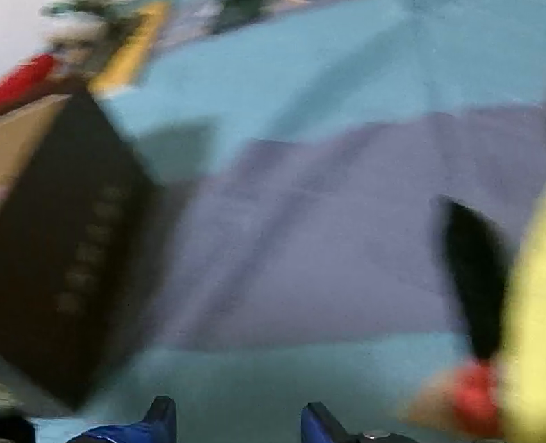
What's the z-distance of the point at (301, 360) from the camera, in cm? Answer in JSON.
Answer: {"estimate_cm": 23.0}
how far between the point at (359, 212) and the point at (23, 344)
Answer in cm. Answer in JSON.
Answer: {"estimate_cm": 18.7}
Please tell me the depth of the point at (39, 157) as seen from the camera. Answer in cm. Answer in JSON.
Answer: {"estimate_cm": 26.0}
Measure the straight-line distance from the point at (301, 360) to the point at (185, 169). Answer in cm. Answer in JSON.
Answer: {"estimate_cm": 19.5}
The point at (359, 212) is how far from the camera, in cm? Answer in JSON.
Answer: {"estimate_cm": 28.1}
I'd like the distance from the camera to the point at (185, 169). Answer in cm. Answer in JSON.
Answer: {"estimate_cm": 37.6}
